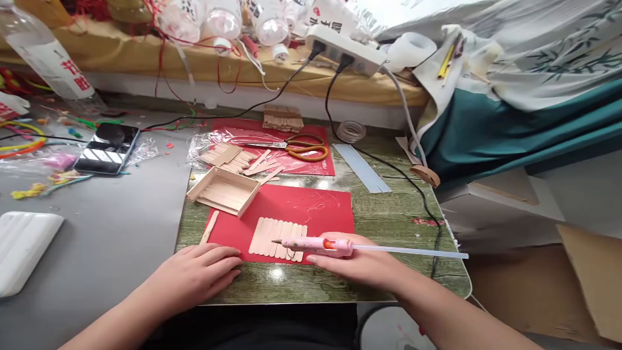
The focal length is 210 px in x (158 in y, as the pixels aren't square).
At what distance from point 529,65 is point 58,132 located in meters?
1.051

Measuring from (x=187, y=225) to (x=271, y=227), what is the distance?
0.156 m

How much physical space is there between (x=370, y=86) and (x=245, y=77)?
10.18 inches

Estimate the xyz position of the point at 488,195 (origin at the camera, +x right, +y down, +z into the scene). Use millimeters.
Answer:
(542, 96, 729)

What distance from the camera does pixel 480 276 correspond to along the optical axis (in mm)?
887

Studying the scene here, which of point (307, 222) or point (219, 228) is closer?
point (219, 228)

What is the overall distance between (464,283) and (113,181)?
753mm

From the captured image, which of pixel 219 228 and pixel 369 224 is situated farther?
pixel 369 224

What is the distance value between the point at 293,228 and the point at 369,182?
0.831ft

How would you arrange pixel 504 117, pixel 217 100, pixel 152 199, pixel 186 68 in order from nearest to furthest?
1. pixel 152 199
2. pixel 186 68
3. pixel 217 100
4. pixel 504 117

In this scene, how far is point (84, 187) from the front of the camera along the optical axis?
32.5 cm

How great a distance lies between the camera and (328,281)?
34.6cm

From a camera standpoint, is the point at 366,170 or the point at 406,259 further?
the point at 366,170

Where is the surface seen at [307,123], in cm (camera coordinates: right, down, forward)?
(-1.4, -18.1, 61.8)

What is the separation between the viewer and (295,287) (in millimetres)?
322

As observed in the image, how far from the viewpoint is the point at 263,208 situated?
1.313 feet

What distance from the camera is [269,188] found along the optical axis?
441 millimetres

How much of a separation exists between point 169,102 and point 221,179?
0.320 meters

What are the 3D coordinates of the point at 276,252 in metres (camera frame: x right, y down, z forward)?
(-0.063, 0.187, 0.349)

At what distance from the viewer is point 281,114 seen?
56.0 cm

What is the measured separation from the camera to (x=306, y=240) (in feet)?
0.927

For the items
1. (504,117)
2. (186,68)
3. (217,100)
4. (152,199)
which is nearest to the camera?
(152,199)

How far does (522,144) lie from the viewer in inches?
24.59
